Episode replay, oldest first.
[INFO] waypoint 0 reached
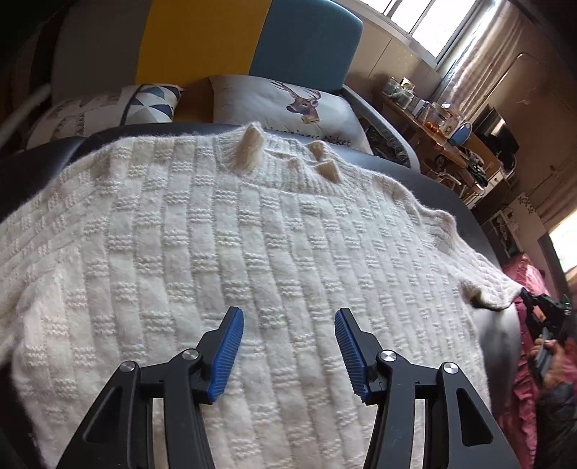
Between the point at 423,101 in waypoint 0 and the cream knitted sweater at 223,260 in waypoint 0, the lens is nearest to the cream knitted sweater at 223,260 in waypoint 0.
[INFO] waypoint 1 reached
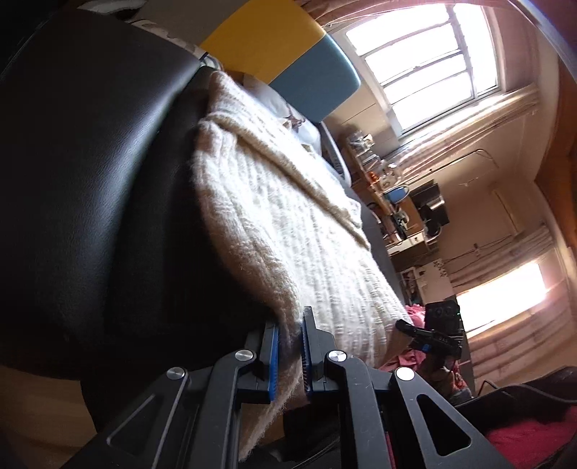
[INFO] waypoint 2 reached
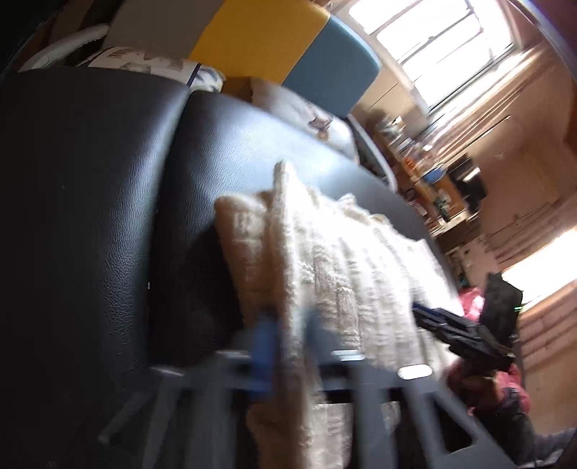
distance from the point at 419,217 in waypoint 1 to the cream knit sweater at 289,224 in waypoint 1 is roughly 2.33 m
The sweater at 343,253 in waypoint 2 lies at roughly 0.17 m from the camera.
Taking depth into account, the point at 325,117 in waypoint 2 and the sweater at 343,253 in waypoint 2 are 0.76 m apart.
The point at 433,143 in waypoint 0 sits 0.74 m from the camera.
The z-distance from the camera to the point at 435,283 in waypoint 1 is 2.46 m.
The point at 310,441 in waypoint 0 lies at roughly 0.09 m from the camera.
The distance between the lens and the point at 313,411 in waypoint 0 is 0.11 m.
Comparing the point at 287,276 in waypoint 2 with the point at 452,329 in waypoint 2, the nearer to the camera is the point at 287,276 in waypoint 2.
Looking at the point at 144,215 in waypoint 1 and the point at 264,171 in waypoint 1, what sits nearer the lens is the point at 144,215 in waypoint 1.
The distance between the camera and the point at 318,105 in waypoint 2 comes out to 0.80 m.
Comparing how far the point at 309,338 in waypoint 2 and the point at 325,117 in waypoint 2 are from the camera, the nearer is the point at 309,338 in waypoint 2.
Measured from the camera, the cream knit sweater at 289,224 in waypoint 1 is 0.26 m away.
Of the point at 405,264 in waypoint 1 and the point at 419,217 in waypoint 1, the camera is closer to the point at 419,217 in waypoint 1.
